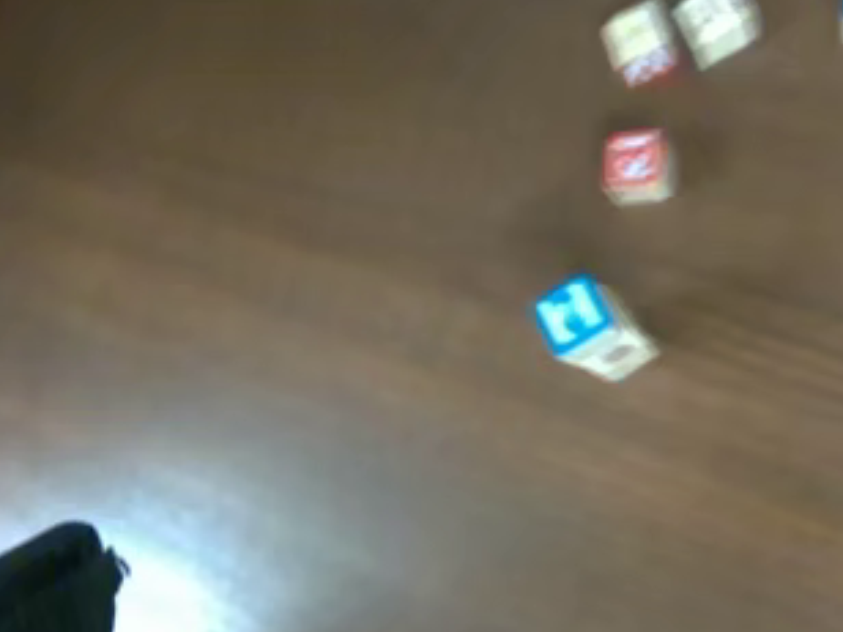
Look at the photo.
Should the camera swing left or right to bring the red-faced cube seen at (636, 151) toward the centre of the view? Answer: right
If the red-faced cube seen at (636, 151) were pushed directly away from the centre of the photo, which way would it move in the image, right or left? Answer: right
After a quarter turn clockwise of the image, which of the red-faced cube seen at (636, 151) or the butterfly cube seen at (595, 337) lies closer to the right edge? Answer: the red-faced cube
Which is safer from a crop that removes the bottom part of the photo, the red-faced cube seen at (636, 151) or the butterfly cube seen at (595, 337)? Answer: the red-faced cube
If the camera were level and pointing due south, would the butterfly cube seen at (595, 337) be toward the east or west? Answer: west
